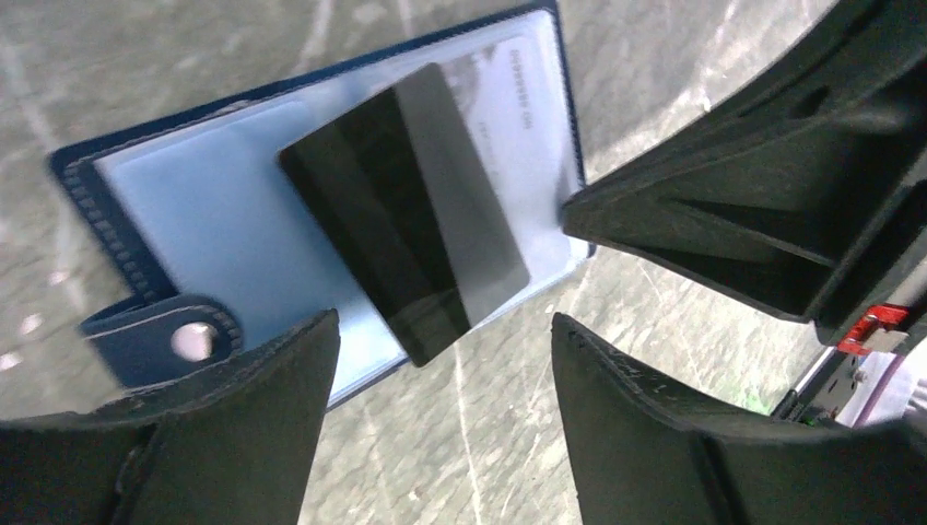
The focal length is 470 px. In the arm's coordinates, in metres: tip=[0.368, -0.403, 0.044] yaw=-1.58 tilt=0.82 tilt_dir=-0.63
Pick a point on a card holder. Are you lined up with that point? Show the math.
Card holder: at (213, 237)
Going straight down, the gripper lands at: (427, 311)
Gap right in the picture ~ -0.061 m
Gap up in the picture ~ 0.029 m
Picture right, in the arm's axes = (cos(yaw), sin(yaw)) = (cos(-1.58), sin(-1.58)) = (-0.009, -1.000)
Picture up, in the arm's axes = (-sin(yaw), cos(yaw)) = (1.000, -0.009)
Move = gap right * picture right + gap up * picture up = -0.061 * (-0.009, -1.000) + 0.029 * (1.000, -0.009) = (0.030, 0.061) m
Target = tip + move = (0.368, -0.403) + (0.030, 0.061) = (0.398, -0.342) m
Length of the move = sqrt(0.030**2 + 0.061**2) = 0.068 m
Lined up (within 0.02 m)? 0.068 >= 0.02, so no
